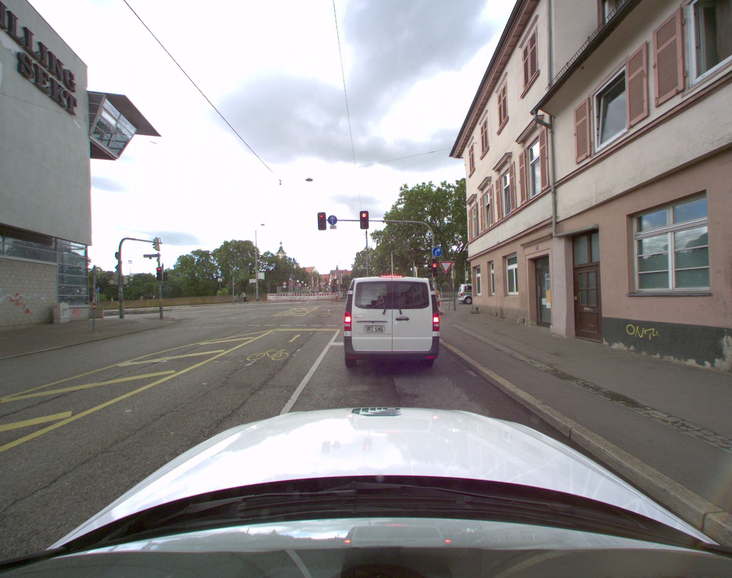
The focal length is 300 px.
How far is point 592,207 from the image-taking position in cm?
775

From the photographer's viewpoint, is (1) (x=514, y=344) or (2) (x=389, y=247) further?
(2) (x=389, y=247)

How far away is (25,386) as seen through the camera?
5.32 meters

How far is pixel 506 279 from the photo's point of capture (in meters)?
13.8

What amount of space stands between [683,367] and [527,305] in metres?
6.19

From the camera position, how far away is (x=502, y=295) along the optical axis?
1397 centimetres

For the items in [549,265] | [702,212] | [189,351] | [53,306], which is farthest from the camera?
[53,306]

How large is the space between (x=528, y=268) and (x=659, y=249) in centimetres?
505

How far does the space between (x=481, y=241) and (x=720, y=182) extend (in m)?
11.9

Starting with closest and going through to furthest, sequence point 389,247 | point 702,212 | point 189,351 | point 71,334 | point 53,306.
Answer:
point 702,212 < point 189,351 < point 71,334 < point 53,306 < point 389,247

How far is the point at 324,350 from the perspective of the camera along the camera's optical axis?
7.94m

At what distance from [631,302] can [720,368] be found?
201cm

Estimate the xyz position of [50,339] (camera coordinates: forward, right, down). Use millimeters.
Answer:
(11685, -12125, 1917)

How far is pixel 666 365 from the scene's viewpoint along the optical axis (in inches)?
213

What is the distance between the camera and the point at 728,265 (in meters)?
4.78

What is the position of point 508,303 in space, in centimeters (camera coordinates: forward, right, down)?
(1331, 640, 67)

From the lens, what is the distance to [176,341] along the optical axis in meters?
9.82

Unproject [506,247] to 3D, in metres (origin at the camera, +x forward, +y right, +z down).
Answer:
(13.28, 6.30, -1.83)

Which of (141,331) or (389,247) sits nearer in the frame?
(141,331)

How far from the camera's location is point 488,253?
15703 mm

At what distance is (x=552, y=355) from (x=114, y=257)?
26.4 meters

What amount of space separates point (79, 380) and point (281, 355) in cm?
365

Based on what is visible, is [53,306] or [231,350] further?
[53,306]
